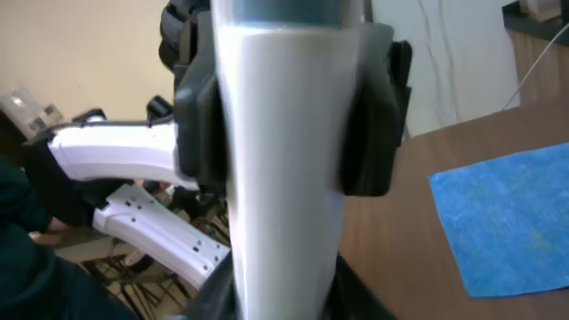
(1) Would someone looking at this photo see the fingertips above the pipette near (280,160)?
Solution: no
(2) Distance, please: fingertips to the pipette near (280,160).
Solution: about 5.5 centimetres
